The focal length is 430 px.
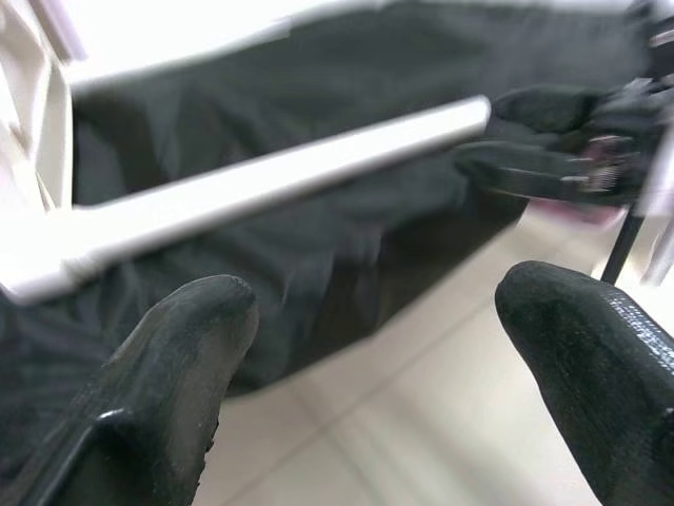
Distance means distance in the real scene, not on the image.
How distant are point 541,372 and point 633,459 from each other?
0.073 feet

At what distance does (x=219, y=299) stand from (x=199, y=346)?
0.044 ft

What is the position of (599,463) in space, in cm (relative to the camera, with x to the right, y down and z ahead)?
(4.0, 3.3, 6.7)

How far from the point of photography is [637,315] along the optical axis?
68mm

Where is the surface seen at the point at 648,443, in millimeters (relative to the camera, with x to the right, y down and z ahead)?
(41, 26, 58)

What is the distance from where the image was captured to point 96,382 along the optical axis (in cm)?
6.1

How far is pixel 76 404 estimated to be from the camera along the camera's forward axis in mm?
59

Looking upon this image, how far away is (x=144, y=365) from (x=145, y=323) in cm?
1.2

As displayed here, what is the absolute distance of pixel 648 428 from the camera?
0.058 meters

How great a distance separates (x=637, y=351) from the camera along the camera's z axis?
62mm

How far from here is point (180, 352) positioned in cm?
6.7

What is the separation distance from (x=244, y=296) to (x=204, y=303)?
0.040ft

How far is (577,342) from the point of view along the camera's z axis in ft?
0.237

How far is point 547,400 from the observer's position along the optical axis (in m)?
0.081

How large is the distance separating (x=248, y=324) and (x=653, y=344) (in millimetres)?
72

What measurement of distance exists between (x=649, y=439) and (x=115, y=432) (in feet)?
0.235

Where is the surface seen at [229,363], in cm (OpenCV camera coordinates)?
(-2.2, 2.1, 8.3)

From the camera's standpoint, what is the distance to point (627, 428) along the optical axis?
0.200 feet
